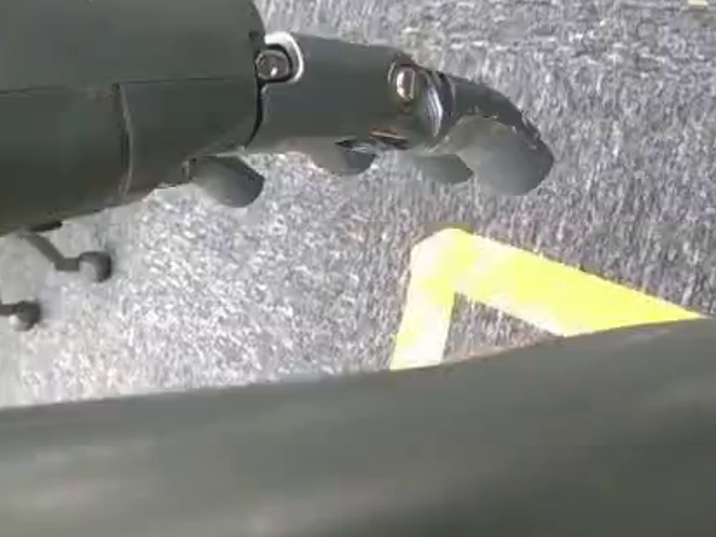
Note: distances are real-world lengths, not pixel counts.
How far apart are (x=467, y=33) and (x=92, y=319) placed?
0.739 meters

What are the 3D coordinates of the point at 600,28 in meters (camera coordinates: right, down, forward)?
(0.171, -0.171, 0.554)

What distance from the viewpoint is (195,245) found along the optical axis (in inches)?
36.17

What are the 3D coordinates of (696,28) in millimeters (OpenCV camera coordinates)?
(218, -156, 509)

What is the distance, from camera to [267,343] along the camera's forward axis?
2.730 ft

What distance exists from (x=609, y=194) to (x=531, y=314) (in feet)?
0.359

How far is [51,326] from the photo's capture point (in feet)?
3.999

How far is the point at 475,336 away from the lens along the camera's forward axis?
0.637m

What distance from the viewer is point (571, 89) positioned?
0.571 meters

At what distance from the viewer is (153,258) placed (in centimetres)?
98.9

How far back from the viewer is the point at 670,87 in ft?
1.713

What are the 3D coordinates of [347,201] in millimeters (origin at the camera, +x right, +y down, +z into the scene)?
(-12, -65, 738)

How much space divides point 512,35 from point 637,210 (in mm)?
171

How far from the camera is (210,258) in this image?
897mm

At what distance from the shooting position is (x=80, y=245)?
44.52 inches

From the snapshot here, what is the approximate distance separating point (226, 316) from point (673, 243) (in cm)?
51.7
